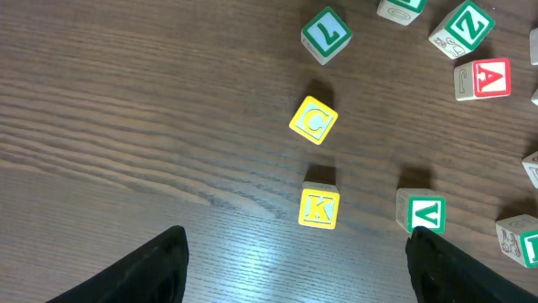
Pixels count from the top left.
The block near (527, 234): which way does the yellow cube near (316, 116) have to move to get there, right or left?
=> Right.
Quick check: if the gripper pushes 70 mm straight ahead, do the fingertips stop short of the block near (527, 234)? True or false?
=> True.
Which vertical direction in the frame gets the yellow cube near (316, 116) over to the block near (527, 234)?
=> Down.
